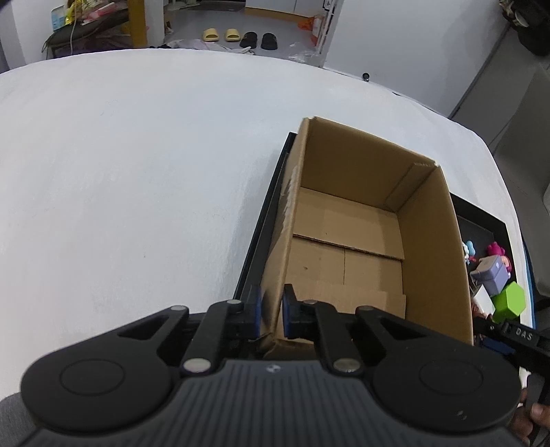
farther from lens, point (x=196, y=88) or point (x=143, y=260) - point (x=196, y=88)
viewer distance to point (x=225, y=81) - 41.3 centimetres
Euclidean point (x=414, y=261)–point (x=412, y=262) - 0.3 centimetres
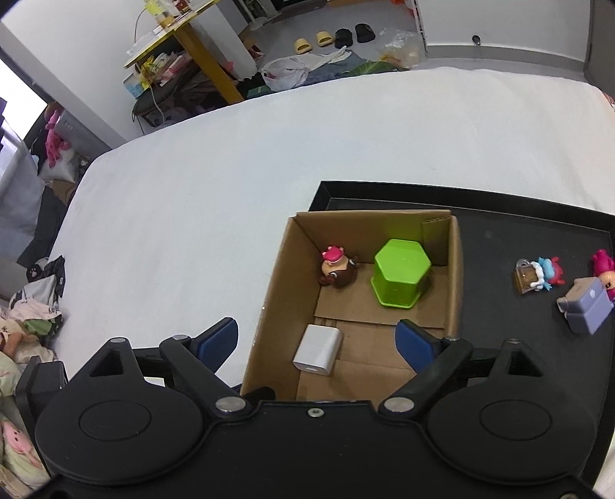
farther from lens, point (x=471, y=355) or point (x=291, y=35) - point (x=291, y=35)
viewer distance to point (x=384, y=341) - 27.6 centimetres
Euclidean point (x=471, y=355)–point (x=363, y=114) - 45.6 centimetres
